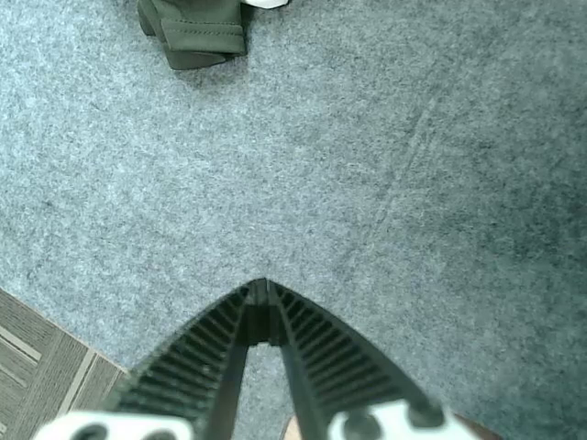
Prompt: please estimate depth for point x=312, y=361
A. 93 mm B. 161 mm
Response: A.

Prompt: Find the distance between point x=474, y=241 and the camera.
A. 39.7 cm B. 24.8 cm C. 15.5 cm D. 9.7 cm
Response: B.

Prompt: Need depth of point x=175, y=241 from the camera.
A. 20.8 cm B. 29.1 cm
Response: B.

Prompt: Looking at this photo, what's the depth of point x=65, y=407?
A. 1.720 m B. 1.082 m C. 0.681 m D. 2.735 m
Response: B.

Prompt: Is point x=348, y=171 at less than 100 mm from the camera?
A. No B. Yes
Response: A.

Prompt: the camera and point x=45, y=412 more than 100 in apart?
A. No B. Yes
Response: A.

